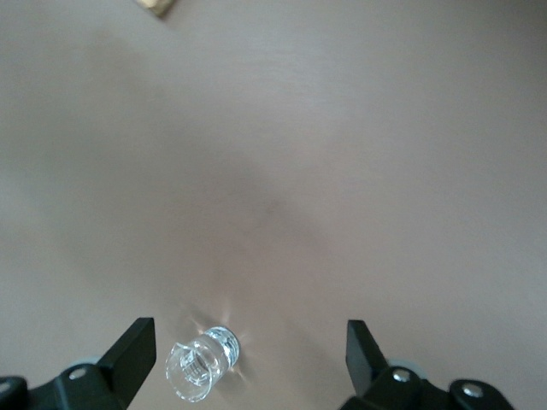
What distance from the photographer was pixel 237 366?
1.108 feet

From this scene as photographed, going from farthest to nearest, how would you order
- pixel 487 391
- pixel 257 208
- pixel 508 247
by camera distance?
1. pixel 257 208
2. pixel 508 247
3. pixel 487 391

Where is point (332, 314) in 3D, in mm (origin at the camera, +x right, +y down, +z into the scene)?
(52, 100, 304)

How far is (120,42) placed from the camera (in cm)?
38.5

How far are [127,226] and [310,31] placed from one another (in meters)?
0.288

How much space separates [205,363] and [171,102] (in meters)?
0.272

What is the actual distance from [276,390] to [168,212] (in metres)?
0.215

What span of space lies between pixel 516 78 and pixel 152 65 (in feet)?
1.150

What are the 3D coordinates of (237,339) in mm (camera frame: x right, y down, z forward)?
(-39, 136, 337)

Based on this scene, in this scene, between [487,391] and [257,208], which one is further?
[257,208]

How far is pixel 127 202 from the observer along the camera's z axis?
1.255 ft

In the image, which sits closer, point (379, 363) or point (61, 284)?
point (379, 363)

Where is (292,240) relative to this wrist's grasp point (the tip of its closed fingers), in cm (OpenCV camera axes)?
(2.7, -2.7, 15.2)

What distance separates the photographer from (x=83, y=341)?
40.7 cm

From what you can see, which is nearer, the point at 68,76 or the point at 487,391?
the point at 487,391

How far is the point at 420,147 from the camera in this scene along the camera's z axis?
0.278 meters

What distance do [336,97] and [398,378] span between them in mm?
252

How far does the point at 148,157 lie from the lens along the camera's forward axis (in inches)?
14.65

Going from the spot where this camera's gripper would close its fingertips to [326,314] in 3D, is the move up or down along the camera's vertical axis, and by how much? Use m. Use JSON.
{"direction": "down", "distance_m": 0.041}

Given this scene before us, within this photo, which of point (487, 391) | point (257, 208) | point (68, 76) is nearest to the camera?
point (487, 391)

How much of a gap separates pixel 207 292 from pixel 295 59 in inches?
9.87

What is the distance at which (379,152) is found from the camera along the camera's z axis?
0.289m

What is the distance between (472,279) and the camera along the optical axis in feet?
0.873

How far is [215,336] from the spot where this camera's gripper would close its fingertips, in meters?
0.179

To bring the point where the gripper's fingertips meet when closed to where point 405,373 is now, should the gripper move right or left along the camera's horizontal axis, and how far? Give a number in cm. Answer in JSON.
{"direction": "right", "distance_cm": 5.2}

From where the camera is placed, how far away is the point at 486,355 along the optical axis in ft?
0.863

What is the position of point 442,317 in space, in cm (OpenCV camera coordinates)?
(13.9, 9.2, 27.3)
